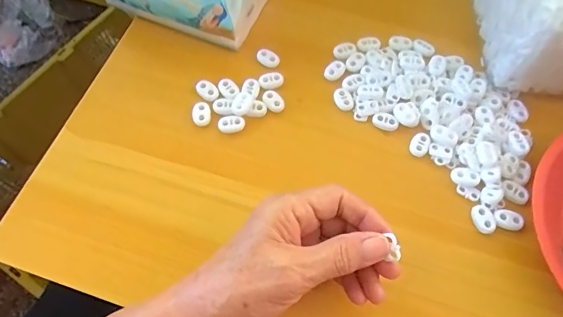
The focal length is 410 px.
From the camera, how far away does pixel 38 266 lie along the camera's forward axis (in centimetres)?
29.8

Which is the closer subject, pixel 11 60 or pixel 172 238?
pixel 172 238

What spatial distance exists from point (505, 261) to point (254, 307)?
19.8 cm

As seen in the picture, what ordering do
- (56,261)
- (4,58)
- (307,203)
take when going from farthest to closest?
(4,58)
(56,261)
(307,203)

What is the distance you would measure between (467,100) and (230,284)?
263 millimetres

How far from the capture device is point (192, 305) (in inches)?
9.13

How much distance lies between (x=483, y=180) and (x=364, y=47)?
0.523ft

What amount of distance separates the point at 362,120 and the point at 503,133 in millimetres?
117

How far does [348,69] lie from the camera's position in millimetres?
375

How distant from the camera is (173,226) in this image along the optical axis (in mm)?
309

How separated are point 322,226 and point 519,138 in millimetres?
194

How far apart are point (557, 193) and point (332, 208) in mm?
198

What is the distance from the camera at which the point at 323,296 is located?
0.936ft

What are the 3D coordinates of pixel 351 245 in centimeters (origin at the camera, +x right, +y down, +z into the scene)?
(4.2, 5.2, 24.4)

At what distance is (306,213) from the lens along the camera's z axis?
252 mm

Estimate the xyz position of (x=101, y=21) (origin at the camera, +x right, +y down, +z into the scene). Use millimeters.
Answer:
(-333, -254, 753)

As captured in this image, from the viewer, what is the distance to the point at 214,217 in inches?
12.64

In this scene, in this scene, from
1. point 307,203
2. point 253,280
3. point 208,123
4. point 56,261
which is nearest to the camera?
point 253,280

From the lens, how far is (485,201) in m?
0.322

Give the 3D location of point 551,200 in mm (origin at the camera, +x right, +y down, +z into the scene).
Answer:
(209, 33, 314)

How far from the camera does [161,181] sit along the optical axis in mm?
316

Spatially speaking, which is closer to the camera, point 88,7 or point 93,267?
point 93,267

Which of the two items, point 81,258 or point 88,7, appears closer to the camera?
point 81,258
